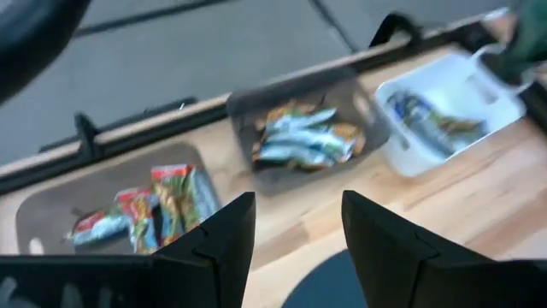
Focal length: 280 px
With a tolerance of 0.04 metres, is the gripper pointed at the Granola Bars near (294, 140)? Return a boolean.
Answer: false
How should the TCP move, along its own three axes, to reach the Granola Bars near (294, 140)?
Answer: 0.017 metres to the right, 0.062 metres down and 0.295 metres forward
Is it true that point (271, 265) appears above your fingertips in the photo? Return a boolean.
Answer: false
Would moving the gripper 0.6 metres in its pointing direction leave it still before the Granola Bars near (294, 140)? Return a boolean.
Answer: false
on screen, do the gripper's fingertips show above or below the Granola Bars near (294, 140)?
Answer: below
